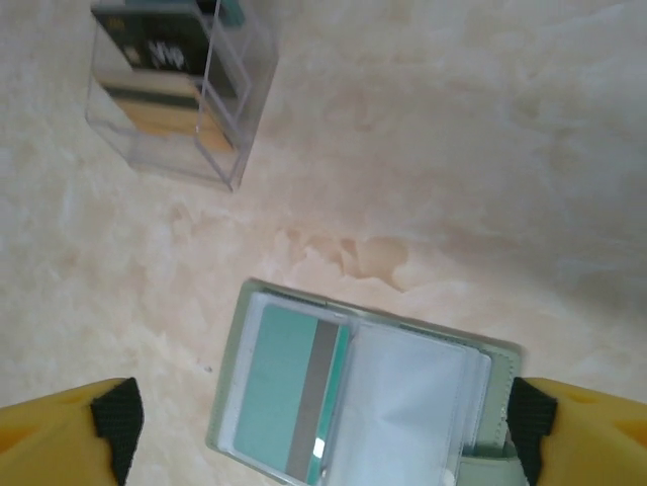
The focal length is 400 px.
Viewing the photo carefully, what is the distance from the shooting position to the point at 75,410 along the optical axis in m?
0.07

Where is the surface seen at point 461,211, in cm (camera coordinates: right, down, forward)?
(7.1, -1.9, 20.6)

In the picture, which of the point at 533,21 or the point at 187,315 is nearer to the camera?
the point at 533,21

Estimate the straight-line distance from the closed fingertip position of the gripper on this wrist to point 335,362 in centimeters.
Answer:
12.3

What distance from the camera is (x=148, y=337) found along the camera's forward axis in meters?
0.28

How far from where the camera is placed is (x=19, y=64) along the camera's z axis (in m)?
0.39

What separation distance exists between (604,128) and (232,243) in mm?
213

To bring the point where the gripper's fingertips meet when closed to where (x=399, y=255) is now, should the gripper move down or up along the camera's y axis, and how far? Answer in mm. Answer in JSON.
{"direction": "up", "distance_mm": 31}

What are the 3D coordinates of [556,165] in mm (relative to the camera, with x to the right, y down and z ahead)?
(113, -40, 191)

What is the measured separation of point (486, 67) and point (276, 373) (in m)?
0.20

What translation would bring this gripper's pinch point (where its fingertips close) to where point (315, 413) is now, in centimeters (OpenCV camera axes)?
(-0.5, 5.4, 12.0)

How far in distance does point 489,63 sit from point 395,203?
0.09m

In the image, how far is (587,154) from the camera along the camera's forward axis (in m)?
0.19

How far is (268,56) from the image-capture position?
0.27m

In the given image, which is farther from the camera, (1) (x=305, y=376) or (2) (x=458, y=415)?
(1) (x=305, y=376)

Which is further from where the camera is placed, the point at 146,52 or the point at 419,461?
the point at 146,52

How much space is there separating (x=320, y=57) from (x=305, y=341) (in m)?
0.18

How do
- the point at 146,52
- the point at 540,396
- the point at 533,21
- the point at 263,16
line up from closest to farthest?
the point at 540,396 → the point at 533,21 → the point at 146,52 → the point at 263,16

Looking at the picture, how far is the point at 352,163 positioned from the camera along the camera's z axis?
0.23m

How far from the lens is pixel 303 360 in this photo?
0.724ft

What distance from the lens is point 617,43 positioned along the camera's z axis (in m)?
0.19

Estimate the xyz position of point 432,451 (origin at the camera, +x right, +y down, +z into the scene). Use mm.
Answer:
(52, 97, 188)

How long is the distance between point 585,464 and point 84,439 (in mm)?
90

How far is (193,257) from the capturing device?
0.27 metres

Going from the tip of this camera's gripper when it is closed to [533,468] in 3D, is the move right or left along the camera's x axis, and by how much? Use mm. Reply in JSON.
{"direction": "right", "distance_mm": 44}

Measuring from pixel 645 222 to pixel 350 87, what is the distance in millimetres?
167

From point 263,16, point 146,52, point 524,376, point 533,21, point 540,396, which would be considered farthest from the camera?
point 263,16
